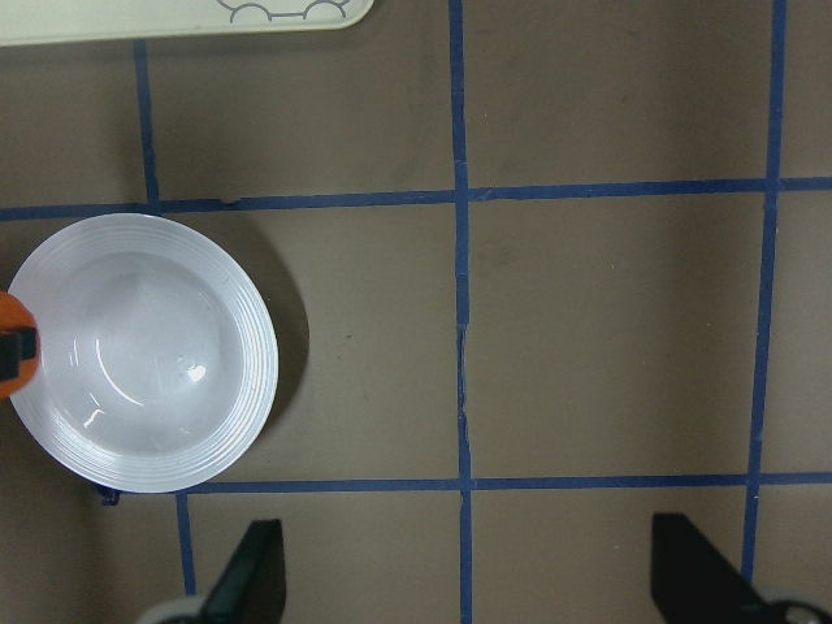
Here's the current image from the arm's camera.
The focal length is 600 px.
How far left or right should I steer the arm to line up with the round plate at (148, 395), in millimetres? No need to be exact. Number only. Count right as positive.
-237
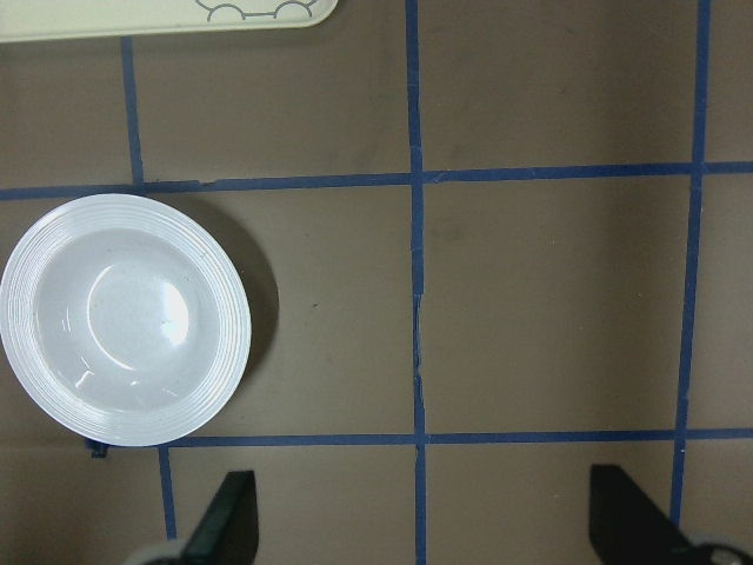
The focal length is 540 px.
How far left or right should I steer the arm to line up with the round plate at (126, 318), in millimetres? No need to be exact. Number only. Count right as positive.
-242
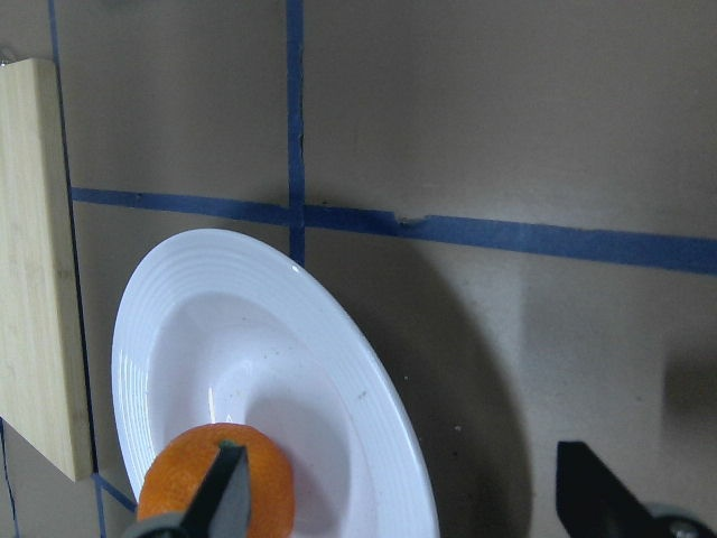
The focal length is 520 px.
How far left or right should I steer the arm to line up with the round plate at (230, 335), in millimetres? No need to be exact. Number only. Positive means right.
-78
